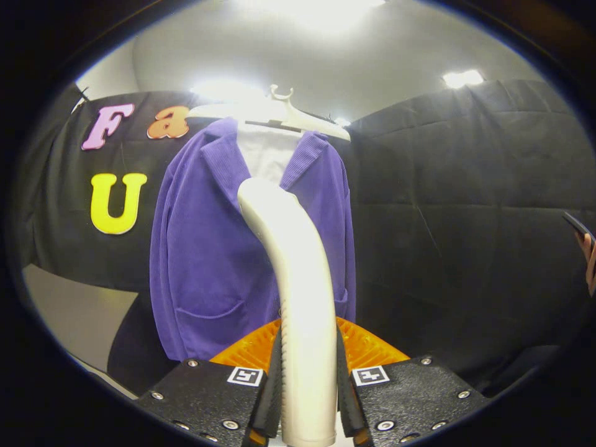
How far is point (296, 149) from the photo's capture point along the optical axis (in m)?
0.371

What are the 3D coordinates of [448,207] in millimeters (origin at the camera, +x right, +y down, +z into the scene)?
(500, -70, 544)

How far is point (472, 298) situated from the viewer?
0.410 meters

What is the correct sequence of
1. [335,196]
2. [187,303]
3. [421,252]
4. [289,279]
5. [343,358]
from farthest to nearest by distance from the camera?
[421,252] > [335,196] > [187,303] > [289,279] > [343,358]

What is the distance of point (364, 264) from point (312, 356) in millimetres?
829

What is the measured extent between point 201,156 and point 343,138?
0.334 metres

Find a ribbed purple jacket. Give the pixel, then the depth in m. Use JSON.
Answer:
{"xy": [203, 248], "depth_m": 0.302}

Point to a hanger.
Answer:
(284,112)

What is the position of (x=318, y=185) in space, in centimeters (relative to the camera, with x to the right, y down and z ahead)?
(3.8, -8.3, 37.9)

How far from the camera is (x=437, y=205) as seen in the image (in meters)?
0.581

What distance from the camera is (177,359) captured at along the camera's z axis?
0.286 m

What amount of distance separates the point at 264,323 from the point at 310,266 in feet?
0.894

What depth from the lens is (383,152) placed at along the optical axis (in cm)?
83.1

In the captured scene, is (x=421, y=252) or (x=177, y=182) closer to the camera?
(x=177, y=182)

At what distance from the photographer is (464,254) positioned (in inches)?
18.56

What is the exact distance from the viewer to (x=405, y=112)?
2.347 ft

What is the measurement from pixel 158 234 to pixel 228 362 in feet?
1.055

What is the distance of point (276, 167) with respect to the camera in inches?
14.60

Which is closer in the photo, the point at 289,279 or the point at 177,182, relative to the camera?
the point at 289,279
